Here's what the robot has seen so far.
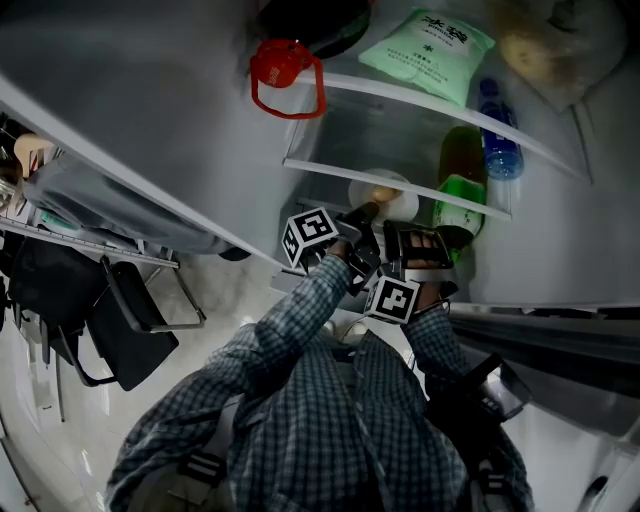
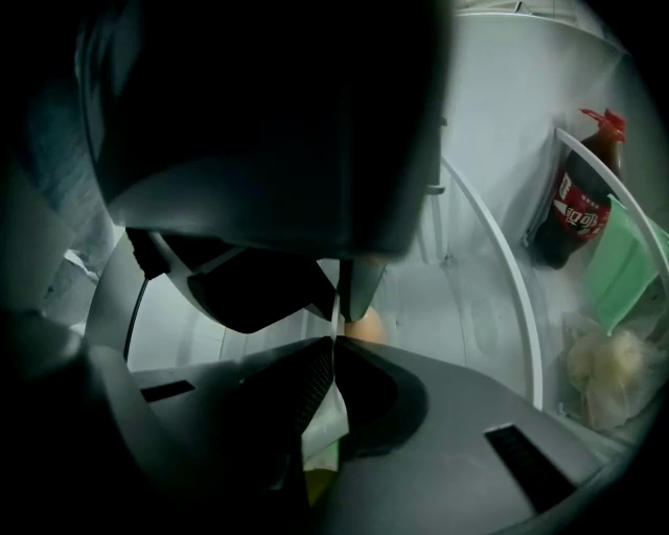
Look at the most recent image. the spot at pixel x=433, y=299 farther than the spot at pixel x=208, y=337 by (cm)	16.5
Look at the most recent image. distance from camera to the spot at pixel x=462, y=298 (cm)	29.3
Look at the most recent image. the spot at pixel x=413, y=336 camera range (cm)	32.1
